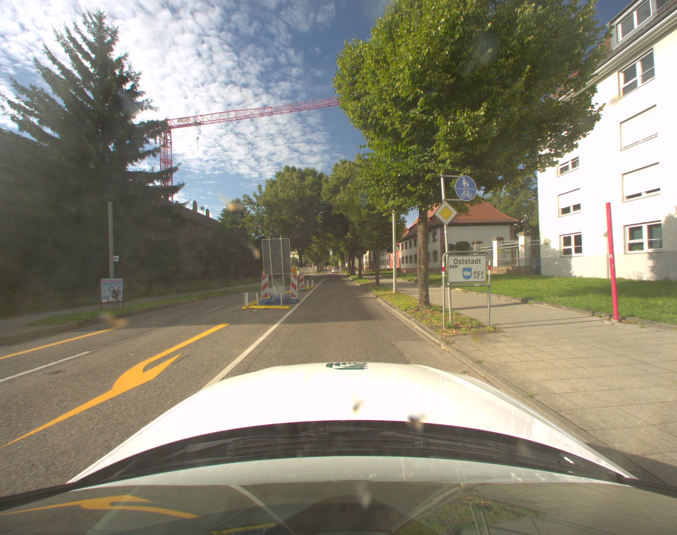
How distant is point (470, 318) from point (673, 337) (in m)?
3.17

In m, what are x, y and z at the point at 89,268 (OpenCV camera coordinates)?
(-15.47, 0.17, 15.46)

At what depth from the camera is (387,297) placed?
1126 cm

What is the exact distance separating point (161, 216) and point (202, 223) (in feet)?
93.0

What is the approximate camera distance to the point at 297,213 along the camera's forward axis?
29.1 m

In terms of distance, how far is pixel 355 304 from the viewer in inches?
400

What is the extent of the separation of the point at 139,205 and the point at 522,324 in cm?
2188

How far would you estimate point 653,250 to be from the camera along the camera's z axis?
12318mm

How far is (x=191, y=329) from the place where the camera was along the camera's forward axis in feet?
21.2

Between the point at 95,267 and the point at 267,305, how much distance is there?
44.2 ft

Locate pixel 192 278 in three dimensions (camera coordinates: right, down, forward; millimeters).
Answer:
(-11666, 940, 19570)

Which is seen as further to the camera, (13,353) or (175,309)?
(175,309)

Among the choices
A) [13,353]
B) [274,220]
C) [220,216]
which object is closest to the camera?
[13,353]

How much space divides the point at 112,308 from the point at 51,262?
1205 centimetres

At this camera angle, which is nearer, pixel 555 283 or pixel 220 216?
pixel 555 283

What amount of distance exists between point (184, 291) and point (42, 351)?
12.5 metres

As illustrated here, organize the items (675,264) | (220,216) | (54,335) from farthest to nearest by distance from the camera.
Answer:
(220,216)
(675,264)
(54,335)

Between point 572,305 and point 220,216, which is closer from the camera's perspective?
point 572,305

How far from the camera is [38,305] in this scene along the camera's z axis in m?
9.79

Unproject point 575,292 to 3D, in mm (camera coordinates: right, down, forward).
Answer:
(8049, 921, 8798)

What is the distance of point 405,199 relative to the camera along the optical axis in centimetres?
742

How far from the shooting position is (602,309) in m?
6.10

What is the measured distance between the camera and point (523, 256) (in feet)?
67.3
